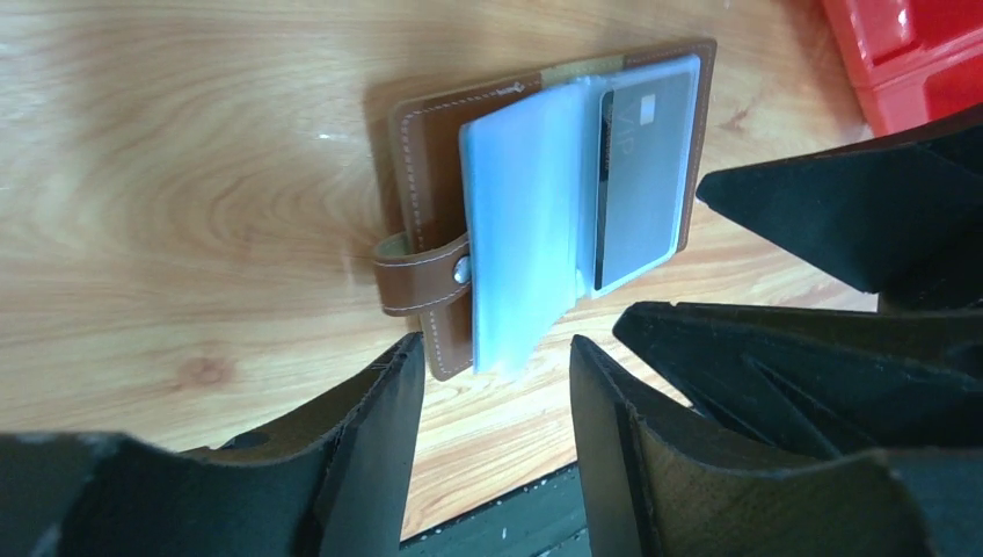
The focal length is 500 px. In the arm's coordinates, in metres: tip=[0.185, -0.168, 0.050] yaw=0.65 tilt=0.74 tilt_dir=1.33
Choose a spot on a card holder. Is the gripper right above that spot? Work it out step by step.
Card holder: at (428, 272)
Where the gripper would land: (446, 304)
Error right in the image ≈ -0.009 m
Error up in the image ≈ 0.017 m
Image right, in the arm's axes = (cos(yaw), sin(yaw)) = (cos(0.65), sin(0.65)) = (0.796, 0.605)
Image up, in the arm's axes = (-sin(yaw), cos(yaw)) = (-0.605, 0.796)
Move = error right × image right + error up × image up = -0.009 × (0.796, 0.605) + 0.017 × (-0.605, 0.796) = (-0.017, 0.008) m
Goal = tip + move = (0.185, -0.168) + (-0.017, 0.008) = (0.168, -0.160) m
Length of the move = √((-0.017)² + 0.008²) = 0.019 m
Lined up (within 0.02 m)? 0.019 < 0.02, so yes
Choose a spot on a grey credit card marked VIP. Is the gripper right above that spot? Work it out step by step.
Grey credit card marked VIP: at (646, 110)
Where the gripper would land: (446, 304)
Error right in the image ≈ 0.094 m
Error up in the image ≈ 0.056 m
Image right, in the arm's axes = (cos(yaw), sin(yaw)) = (cos(0.65), sin(0.65)) = (0.796, 0.605)
Image up, in the arm's axes = (-sin(yaw), cos(yaw)) = (-0.605, 0.796)
Move = error right × image right + error up × image up = 0.094 × (0.796, 0.605) + 0.056 × (-0.605, 0.796) = (0.041, 0.101) m
Goal = tip + move = (0.185, -0.168) + (0.041, 0.101) = (0.226, -0.067) m
Length of the move = √(0.041² + 0.101²) = 0.109 m
Lined up (within 0.02 m)? 0.109 ≥ 0.02, so no
